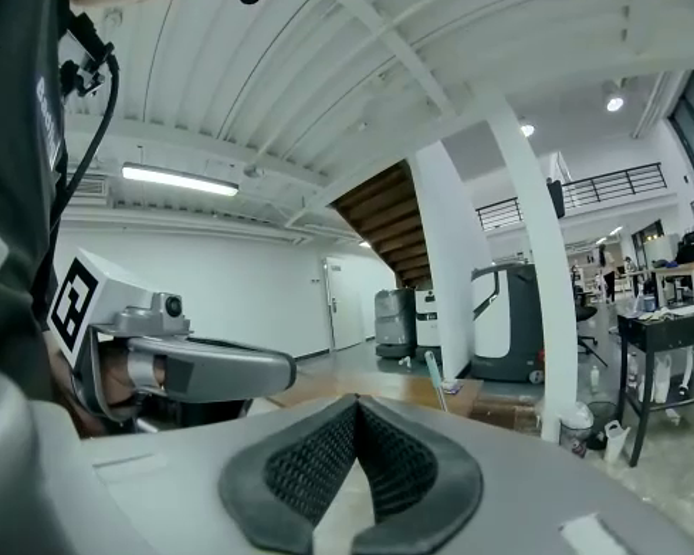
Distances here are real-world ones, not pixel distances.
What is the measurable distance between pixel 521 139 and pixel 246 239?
3728 millimetres

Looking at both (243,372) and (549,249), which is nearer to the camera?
(243,372)

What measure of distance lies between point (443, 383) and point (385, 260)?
307.7cm

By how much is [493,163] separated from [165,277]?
815.6cm

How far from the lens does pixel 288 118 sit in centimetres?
158.9

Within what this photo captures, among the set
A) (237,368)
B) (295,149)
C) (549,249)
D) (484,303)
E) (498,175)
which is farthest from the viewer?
(498,175)

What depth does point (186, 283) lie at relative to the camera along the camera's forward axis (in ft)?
8.767

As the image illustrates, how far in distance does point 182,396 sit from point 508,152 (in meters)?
1.910

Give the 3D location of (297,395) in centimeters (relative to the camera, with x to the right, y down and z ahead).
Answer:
(-26.6, 61.2, 101.9)

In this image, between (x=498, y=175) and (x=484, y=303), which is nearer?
(x=484, y=303)

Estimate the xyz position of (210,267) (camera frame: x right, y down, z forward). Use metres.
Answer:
(-2.044, -0.165, 2.953)

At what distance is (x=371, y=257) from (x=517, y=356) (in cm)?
447.8

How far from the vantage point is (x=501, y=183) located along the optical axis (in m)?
5.508

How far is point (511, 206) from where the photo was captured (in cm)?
549.5

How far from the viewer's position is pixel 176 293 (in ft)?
8.380

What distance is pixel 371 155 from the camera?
2.092 meters

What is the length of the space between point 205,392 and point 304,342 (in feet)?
13.072

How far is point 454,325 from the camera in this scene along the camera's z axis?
1838 millimetres

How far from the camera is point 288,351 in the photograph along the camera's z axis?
3.595 meters

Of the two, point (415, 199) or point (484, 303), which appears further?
point (415, 199)

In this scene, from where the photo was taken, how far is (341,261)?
4839 millimetres

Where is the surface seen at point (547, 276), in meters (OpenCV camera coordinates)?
(1.248, -0.025, 1.034)

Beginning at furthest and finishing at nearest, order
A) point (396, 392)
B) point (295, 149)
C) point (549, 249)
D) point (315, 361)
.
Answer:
1. point (315, 361)
2. point (295, 149)
3. point (549, 249)
4. point (396, 392)
